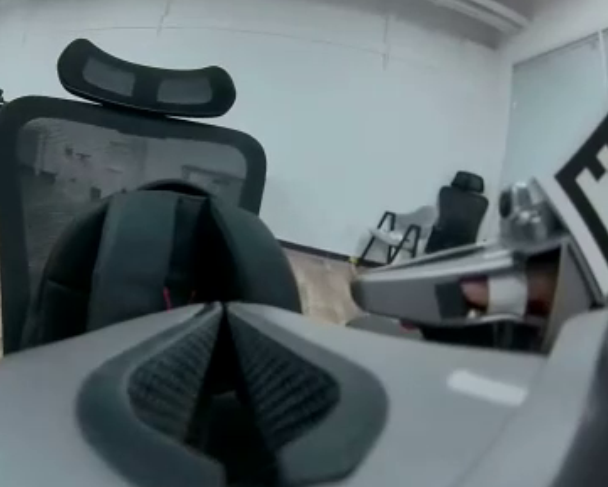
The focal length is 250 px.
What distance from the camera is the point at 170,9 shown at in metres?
1.755

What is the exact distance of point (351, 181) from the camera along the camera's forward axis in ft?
8.335

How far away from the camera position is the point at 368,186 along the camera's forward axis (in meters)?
2.572

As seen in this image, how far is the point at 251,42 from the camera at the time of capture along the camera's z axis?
2.016 metres

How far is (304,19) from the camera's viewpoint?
6.560ft

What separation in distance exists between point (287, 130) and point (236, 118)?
0.523 metres

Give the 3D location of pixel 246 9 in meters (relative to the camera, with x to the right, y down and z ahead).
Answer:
(-0.419, -2.401, 1.889)

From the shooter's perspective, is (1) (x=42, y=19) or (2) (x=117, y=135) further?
(1) (x=42, y=19)

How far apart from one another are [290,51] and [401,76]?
116.3 centimetres

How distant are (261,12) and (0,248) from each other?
293.6cm

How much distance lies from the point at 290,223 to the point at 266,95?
131.3cm

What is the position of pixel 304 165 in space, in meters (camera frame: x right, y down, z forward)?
(0.022, -0.744, 2.448)

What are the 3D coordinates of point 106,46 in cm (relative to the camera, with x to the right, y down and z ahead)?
(-220.8, -228.9, 175.6)

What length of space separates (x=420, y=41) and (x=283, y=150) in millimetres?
1899

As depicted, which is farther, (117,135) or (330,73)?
(330,73)

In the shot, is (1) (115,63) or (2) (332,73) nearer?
(1) (115,63)

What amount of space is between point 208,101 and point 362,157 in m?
2.254

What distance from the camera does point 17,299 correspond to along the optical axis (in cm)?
24.1

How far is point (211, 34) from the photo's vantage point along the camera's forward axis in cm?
192.8

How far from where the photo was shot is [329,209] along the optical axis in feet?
8.564

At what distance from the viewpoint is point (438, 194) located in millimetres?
2652
